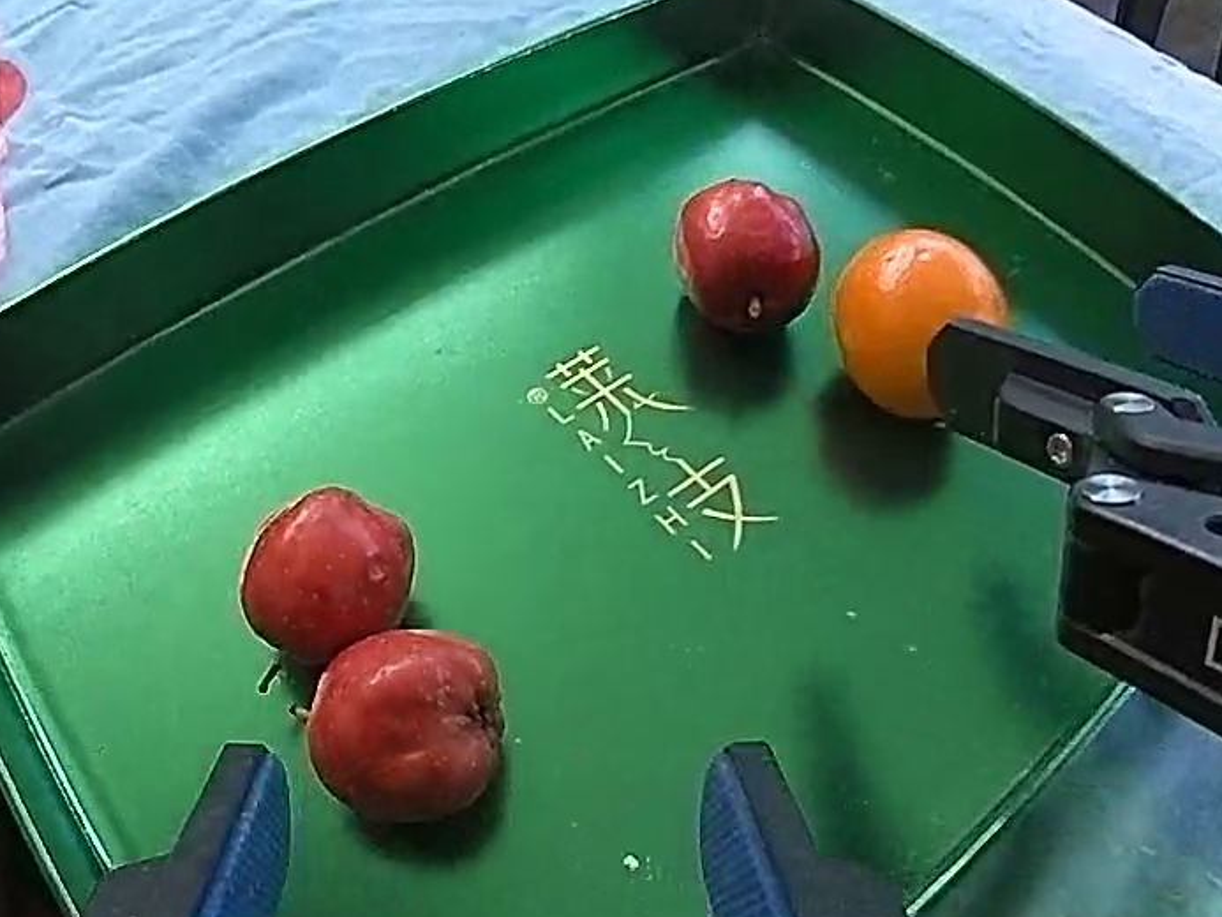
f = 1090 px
How wide do my fingers need to spread to hold the red apple at (406, 708)?
A) 2.6 inches
B) 1.3 inches
B
Which is the more faraway one, the red apple at (406, 708) or the orange at (905, 286)?
A) the red apple
B) the orange
B
What distance separates the green tray from the camera?
A) 13.4 inches
B) 8.6 inches
C) 21.0 inches
D) 32.8 inches
B
What's the distance between the orange at (905, 286) and the red apple at (406, 708)?
A) 5.3 inches
B) 19.5 inches
C) 2.7 inches
D) 10.1 inches
A
